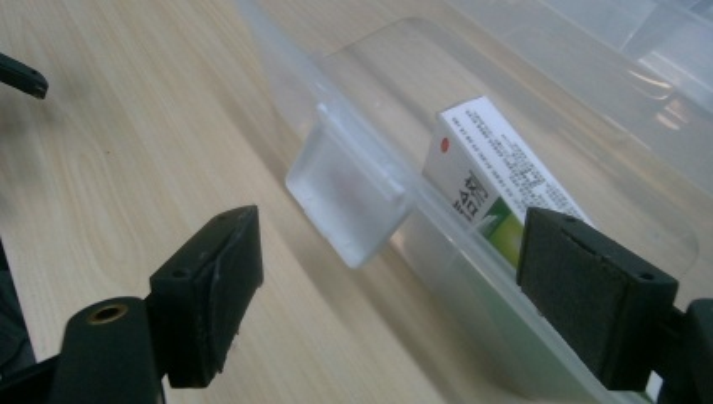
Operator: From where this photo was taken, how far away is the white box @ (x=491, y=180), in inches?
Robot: The white box @ (x=491, y=180) sits about 6.2 inches away.
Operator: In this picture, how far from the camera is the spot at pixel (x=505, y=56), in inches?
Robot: The camera is 12.9 inches from the spot at pixel (x=505, y=56).
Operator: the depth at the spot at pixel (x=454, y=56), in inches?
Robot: Looks like 12.9 inches.
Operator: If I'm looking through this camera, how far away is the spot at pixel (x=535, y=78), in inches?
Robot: It's about 12.4 inches away.
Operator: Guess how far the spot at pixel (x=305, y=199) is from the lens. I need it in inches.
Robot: Close to 8.0 inches.
